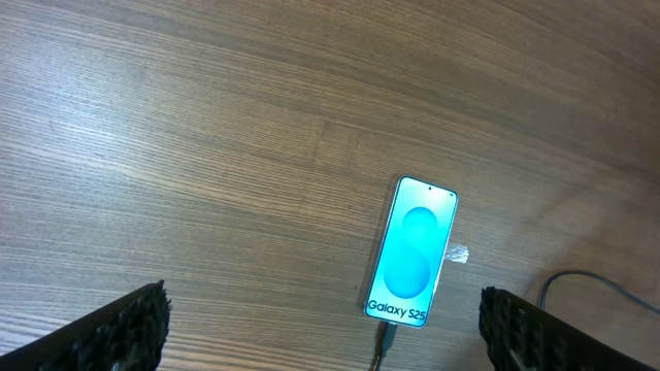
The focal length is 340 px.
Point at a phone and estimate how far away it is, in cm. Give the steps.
Location: (420, 220)
Endpoints: (393, 322), (430, 183)
Apparent span = sqrt((430 - 393)**2 + (322 - 183)**2) = 144 px
Actual span ~ 14.6 cm
Depth = focal length * actual span / apparent span = 340 * 14.6 / 144 = 34.5 cm
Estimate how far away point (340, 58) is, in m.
0.335
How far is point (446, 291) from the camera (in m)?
0.359
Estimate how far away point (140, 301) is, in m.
0.083
